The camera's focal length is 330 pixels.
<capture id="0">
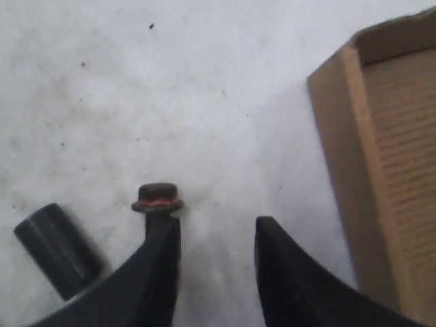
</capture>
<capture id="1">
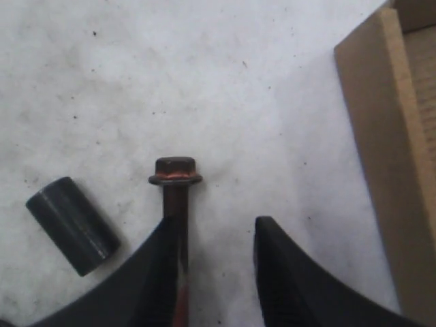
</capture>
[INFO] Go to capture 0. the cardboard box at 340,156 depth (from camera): 13.1 cm
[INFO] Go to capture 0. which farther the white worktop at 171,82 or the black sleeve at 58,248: the white worktop
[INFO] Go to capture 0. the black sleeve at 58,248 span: 3.4 cm
